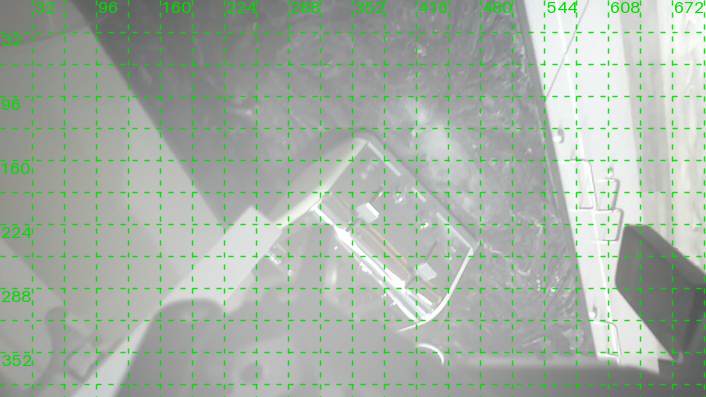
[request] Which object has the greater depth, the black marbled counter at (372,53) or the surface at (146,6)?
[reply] The surface at (146,6).
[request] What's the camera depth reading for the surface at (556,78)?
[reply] 61cm.
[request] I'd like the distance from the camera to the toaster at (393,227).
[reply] 77cm.
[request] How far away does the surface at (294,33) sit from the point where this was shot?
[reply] 73cm.
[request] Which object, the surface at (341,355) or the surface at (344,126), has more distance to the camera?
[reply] The surface at (344,126).
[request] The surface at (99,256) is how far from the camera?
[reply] 83cm.
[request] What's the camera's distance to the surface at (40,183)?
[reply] 76cm.
